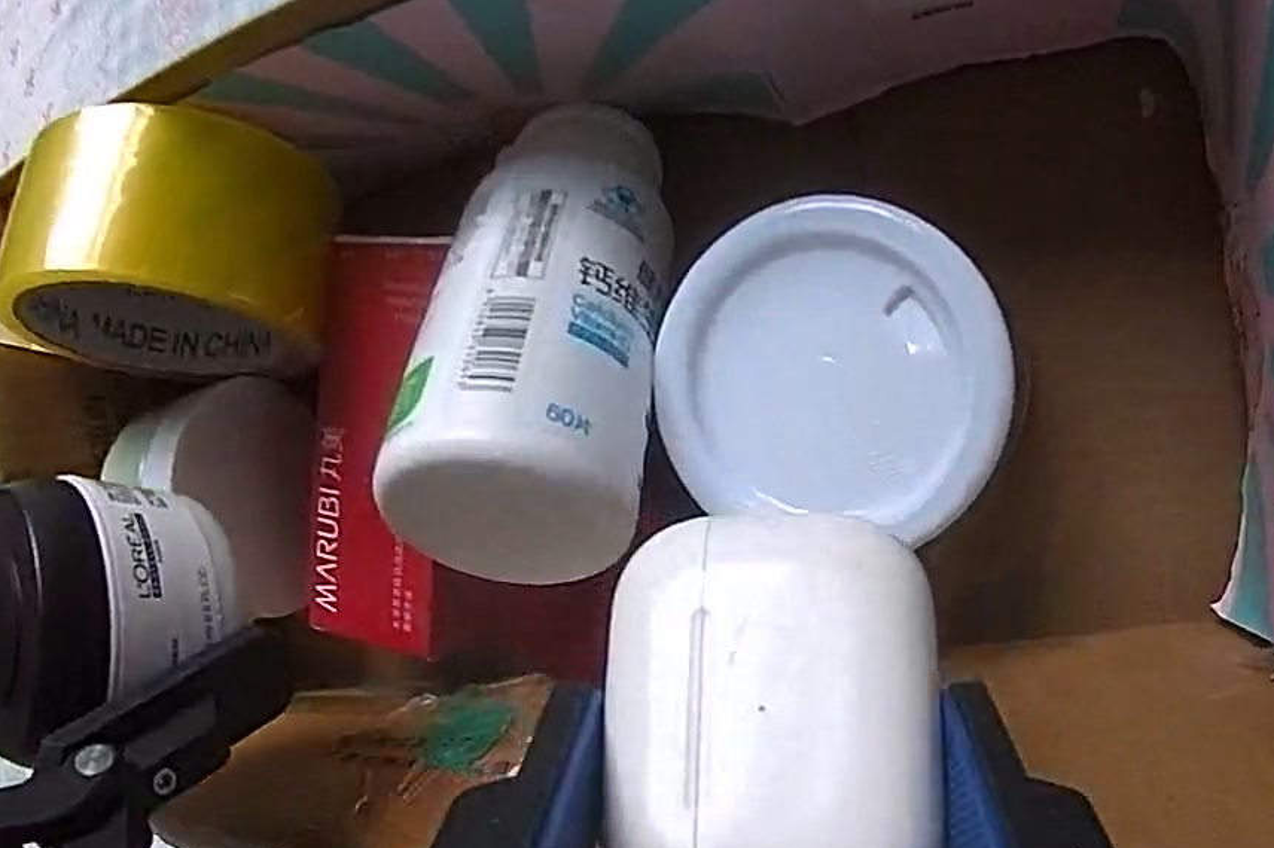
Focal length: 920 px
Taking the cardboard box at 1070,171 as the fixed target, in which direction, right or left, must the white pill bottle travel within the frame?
right
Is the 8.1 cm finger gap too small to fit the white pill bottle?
no
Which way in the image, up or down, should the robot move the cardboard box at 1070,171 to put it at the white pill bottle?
down
